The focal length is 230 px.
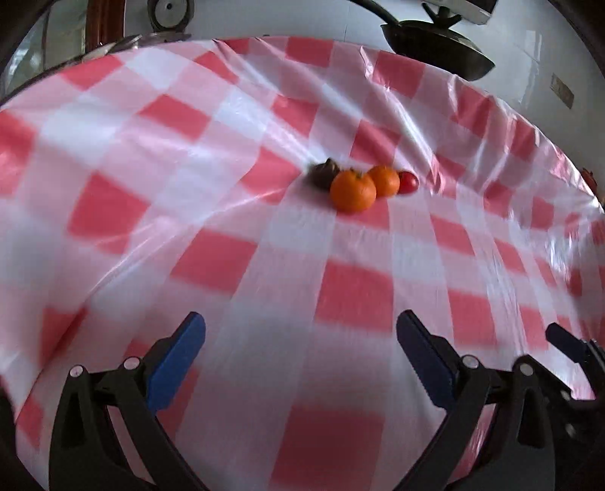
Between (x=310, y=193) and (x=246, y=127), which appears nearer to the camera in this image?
(x=246, y=127)

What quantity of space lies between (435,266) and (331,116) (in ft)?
0.71

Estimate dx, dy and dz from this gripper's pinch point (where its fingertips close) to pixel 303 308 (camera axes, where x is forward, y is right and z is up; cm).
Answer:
(2.5, 0.1, -0.6)

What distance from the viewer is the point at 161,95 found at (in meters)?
0.15

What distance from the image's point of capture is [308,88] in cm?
24.4

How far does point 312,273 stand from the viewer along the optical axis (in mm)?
177

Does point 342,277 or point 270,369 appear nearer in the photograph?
point 270,369

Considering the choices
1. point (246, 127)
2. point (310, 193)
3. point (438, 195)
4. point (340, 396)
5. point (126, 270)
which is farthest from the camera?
point (438, 195)

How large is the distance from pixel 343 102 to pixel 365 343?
0.27 metres

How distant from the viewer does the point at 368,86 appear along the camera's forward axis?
0.22 metres

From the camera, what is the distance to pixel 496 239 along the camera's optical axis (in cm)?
24.4

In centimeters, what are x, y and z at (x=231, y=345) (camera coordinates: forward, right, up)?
(13.2, -4.4, -6.0)

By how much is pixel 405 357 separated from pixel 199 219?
0.20m

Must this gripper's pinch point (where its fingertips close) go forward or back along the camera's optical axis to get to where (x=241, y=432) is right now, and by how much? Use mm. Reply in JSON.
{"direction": "back", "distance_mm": 35}

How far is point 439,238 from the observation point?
0.22 metres

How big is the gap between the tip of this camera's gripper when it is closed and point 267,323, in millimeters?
30

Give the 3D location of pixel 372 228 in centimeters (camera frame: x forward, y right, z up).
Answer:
(22.1, 6.9, 2.0)

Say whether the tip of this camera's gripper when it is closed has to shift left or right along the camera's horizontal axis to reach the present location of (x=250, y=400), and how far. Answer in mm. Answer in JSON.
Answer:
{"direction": "left", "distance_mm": 29}

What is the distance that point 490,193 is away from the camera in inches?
10.63

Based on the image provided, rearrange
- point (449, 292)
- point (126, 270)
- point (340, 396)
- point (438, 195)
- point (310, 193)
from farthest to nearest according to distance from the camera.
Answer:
point (438, 195) → point (310, 193) → point (449, 292) → point (126, 270) → point (340, 396)

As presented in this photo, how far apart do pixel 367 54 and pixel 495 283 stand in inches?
11.89

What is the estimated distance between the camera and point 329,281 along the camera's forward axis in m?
0.17

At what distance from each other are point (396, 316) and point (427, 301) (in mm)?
35

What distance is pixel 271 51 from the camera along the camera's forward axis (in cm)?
21.7

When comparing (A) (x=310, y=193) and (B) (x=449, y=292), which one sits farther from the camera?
(A) (x=310, y=193)

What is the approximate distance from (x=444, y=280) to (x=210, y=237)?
21.5cm

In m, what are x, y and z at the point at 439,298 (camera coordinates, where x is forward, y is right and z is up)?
(0.171, 0.118, -0.043)
